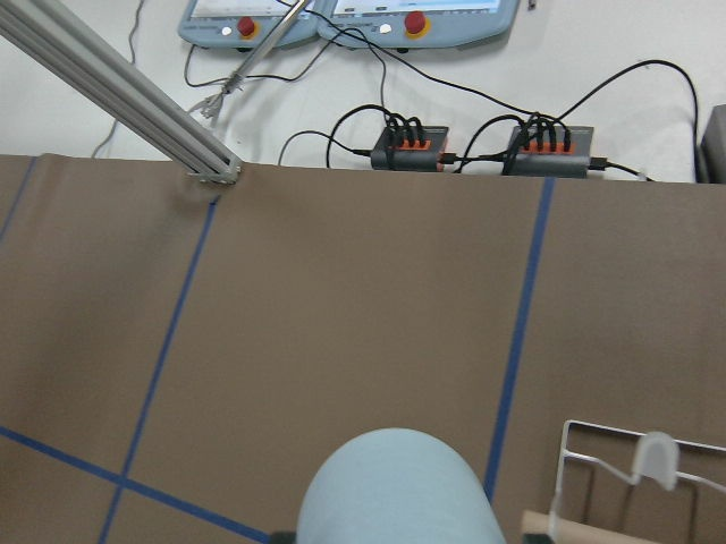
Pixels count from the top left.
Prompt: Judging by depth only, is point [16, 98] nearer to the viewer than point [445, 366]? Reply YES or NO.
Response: NO.

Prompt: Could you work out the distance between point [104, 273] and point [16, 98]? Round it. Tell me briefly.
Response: It comes to 27 inches.

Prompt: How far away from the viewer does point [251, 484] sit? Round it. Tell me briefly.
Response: That's 21 inches.

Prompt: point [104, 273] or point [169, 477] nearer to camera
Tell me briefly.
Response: point [169, 477]

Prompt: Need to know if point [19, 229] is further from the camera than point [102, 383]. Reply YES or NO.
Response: YES.

